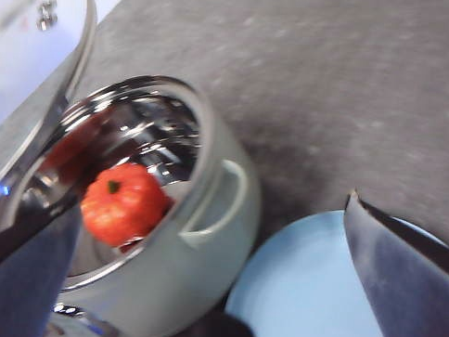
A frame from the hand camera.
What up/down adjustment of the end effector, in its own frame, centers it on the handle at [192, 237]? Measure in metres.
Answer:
Down 0.115 m
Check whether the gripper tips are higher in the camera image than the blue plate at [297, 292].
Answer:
Yes
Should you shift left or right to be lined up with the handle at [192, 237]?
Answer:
Left
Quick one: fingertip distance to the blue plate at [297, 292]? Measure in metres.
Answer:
Approx. 0.270 m
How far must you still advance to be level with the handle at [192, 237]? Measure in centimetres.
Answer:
Approx. 14.0 cm
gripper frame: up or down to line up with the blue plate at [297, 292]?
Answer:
Down
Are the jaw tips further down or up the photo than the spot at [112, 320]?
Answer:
Up
